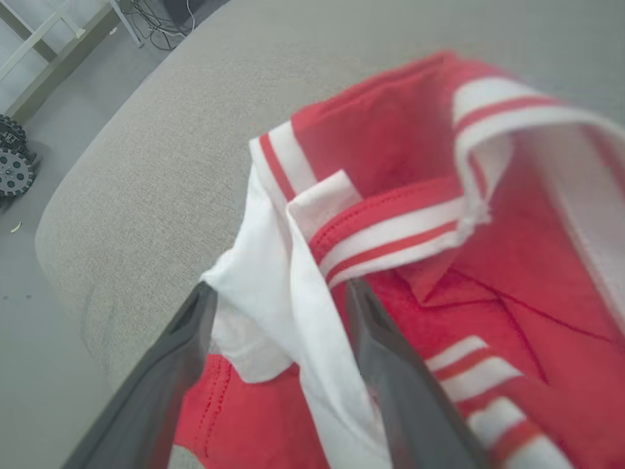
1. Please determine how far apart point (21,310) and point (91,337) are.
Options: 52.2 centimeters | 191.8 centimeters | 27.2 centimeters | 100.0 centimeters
100.0 centimeters
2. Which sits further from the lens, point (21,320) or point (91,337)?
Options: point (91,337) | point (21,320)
point (21,320)
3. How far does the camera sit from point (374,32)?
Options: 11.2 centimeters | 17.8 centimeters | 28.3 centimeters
28.3 centimeters
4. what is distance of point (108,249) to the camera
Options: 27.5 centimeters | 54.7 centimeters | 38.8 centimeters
27.5 centimeters
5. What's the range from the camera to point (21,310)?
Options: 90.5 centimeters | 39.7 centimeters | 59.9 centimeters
90.5 centimeters
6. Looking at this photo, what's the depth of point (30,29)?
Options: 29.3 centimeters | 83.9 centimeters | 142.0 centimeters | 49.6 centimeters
142.0 centimeters
